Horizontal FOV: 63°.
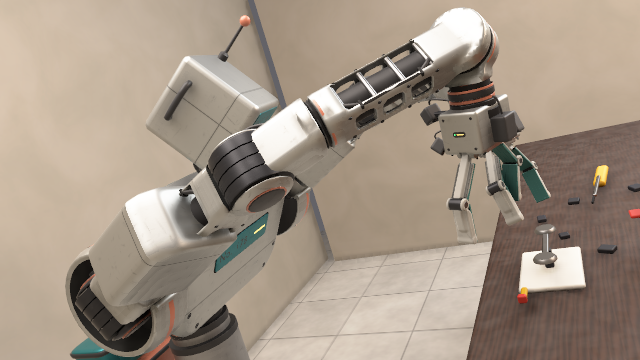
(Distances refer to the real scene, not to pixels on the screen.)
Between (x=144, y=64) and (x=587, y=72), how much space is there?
2242mm

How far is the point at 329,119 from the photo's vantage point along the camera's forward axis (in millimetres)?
663

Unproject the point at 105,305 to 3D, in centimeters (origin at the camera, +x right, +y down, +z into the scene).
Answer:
(-33.8, 19.8, 82.7)

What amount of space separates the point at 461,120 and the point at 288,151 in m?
0.24

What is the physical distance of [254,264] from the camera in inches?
48.40

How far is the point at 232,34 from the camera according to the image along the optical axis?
3190 mm

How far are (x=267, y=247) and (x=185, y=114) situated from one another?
1.398ft

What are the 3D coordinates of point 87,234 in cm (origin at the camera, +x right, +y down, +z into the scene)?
(-89.3, 20.9, 201.7)

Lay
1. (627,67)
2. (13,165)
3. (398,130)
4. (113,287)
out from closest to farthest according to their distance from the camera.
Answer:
(113,287) < (13,165) < (627,67) < (398,130)

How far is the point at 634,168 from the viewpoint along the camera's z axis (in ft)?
5.01

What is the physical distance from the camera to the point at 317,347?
2.59 m

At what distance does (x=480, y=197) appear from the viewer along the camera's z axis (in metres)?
3.16

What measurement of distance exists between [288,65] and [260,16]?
14.01 inches

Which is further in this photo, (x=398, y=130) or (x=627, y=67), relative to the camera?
(x=398, y=130)

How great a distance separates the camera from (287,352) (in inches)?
103.52

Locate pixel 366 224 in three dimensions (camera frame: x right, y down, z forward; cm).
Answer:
(31.0, 29.7, 350.3)

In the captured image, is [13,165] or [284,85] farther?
[284,85]

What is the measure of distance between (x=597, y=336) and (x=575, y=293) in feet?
0.49

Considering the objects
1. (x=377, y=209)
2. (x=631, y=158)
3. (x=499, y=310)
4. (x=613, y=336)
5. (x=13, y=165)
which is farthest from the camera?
(x=377, y=209)

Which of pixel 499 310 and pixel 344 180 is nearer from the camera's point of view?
pixel 499 310

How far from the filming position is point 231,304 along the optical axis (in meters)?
2.71

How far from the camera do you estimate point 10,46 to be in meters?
1.88

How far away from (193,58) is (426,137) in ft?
7.81
